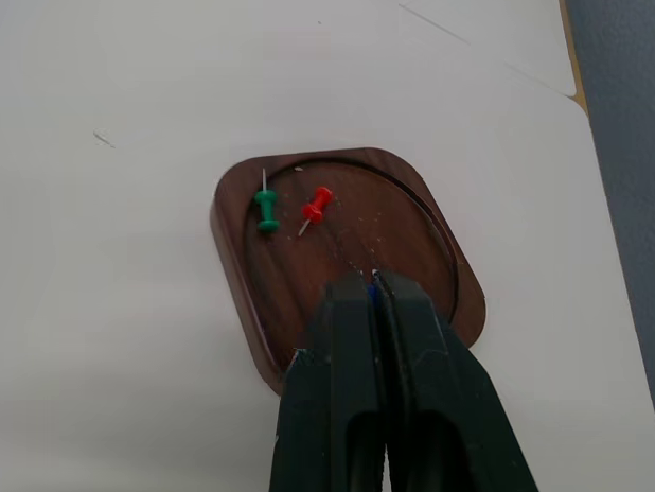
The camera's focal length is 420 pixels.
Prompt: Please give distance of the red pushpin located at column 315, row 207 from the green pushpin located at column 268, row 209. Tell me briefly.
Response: I'd say 0.7 inches.

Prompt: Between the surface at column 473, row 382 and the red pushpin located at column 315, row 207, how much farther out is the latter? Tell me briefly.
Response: 3.8 inches more distance.

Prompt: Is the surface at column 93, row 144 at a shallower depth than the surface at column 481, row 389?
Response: no

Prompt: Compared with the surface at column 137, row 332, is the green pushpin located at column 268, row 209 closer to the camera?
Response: no

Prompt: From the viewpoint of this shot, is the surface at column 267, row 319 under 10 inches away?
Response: yes

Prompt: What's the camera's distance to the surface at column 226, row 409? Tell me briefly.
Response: Estimated at 5.0 inches.

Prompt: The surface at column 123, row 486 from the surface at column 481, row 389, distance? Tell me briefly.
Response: Roughly 3.9 inches.

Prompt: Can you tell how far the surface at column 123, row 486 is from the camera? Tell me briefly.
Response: It's about 4.2 inches away.

